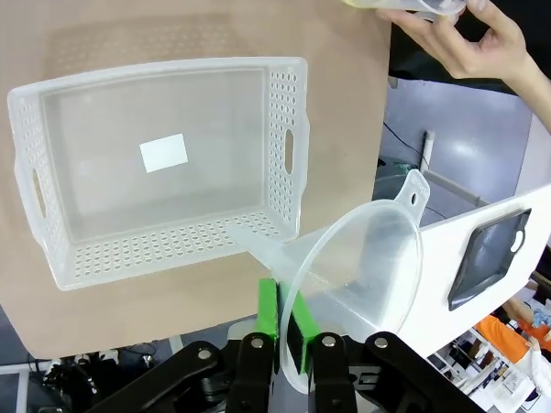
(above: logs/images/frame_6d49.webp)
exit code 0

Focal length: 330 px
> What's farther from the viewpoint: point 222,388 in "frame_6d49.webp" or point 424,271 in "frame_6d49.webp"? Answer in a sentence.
That would be point 424,271 in "frame_6d49.webp".
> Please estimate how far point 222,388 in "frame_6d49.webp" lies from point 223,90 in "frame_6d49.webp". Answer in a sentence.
It's about 13.2 inches.
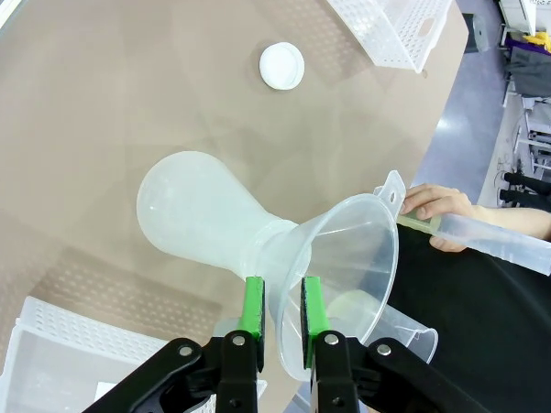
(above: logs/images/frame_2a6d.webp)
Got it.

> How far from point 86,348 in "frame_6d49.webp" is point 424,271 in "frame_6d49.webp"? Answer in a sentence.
I get 28.2 inches.
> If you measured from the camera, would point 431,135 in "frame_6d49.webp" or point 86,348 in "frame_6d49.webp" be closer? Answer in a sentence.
Point 86,348 in "frame_6d49.webp" is closer.
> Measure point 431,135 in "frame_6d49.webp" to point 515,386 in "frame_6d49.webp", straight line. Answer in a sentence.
It's about 106.8 inches.
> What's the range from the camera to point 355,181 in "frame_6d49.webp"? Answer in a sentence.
Its depth is about 20.1 inches.
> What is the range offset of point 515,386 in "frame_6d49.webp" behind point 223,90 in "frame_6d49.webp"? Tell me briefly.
77.1 inches more distance.
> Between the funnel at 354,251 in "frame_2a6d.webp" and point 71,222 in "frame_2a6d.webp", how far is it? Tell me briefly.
About 9.6 inches, straight-line.
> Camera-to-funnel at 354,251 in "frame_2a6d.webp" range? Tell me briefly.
Somewhere near 7.4 inches.
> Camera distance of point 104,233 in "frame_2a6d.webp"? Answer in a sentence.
Its depth is about 11.2 inches.
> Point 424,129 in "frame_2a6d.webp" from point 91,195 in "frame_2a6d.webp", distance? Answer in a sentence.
I'd say 21.1 inches.
